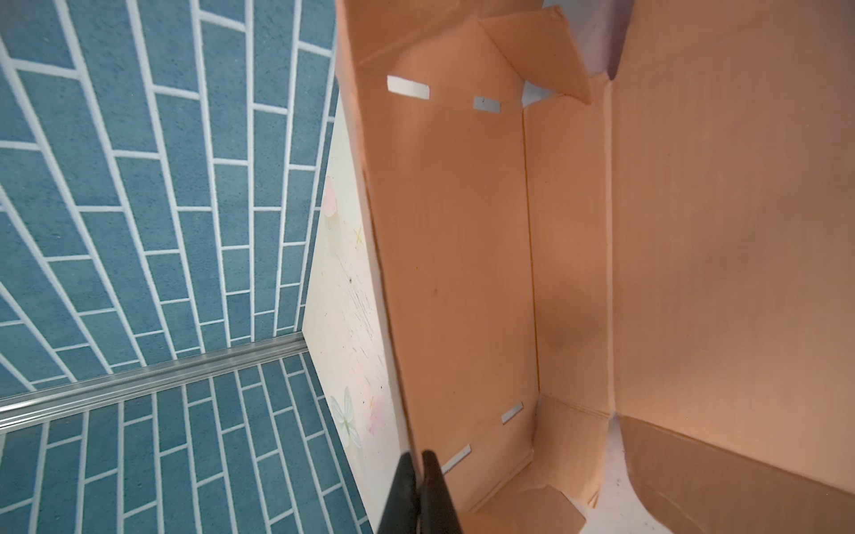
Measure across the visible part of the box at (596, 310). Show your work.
Actual size ≈ 19.5 cm
Opposite edges: (596, 75), (596, 504)
Size in the image = 504 - 75 = 429 px
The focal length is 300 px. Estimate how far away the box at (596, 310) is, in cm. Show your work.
Depth = focal length * actual size / size in the image = 300 * 19.5 / 429 = 13.6 cm
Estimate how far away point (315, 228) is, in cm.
48.2
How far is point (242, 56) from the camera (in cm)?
29.0
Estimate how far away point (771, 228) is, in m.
0.098
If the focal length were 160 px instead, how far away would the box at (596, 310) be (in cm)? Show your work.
Depth = focal length * actual size / size in the image = 160 * 19.5 / 429 = 7.3 cm
